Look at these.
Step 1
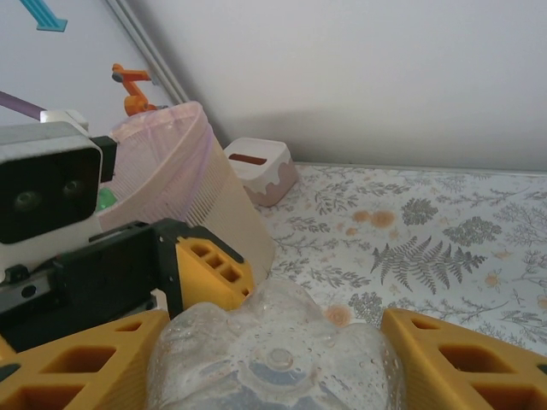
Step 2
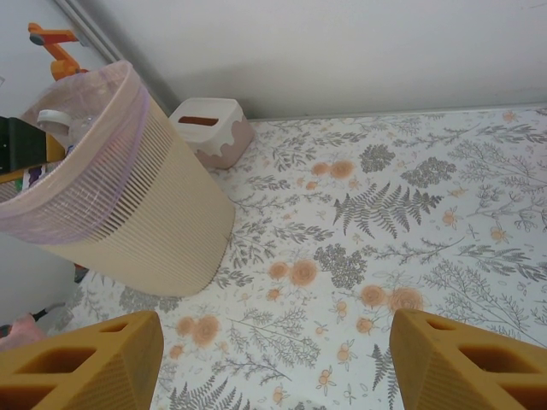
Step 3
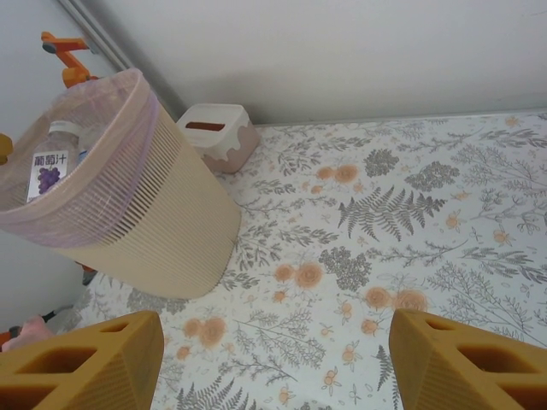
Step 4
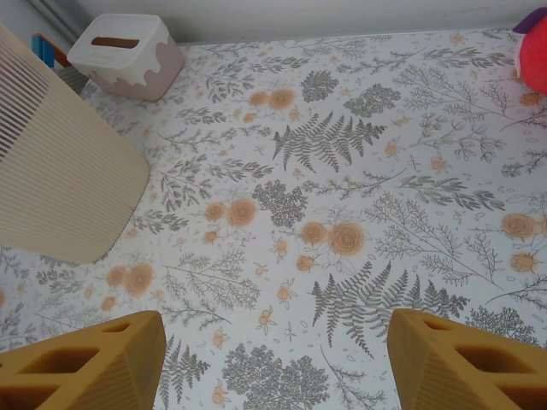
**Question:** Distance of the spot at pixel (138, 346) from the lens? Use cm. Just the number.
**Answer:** 7.8

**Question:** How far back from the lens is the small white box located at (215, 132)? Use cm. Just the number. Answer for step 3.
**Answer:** 69.4

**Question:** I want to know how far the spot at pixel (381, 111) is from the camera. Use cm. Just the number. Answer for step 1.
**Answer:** 64.5

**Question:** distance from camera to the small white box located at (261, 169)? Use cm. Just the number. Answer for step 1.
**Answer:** 70.8

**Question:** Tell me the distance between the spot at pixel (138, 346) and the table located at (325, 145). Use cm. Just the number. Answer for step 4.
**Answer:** 41.3

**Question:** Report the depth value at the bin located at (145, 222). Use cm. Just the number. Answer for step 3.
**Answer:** 42.1

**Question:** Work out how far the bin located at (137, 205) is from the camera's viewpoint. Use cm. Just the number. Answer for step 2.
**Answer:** 40.4

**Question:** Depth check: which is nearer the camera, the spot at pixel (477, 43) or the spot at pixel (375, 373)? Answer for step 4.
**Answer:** spot at pixel (375, 373)

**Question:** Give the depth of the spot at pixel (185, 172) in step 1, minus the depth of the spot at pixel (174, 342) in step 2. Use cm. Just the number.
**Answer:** -9.8

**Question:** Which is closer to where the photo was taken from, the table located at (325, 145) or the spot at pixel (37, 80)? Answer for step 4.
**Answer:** spot at pixel (37, 80)

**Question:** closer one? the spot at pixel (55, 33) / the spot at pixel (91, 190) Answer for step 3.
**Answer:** spot at pixel (91, 190)

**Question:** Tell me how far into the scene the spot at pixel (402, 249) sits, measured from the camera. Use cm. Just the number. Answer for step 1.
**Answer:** 52.8

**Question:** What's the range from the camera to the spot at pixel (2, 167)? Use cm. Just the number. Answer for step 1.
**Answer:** 12.2

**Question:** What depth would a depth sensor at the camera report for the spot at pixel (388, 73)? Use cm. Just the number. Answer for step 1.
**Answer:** 58.2

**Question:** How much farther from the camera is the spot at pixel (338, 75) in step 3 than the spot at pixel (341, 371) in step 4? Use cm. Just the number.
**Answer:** 30.5

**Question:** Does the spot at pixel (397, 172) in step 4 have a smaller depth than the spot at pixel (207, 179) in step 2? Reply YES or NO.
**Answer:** YES

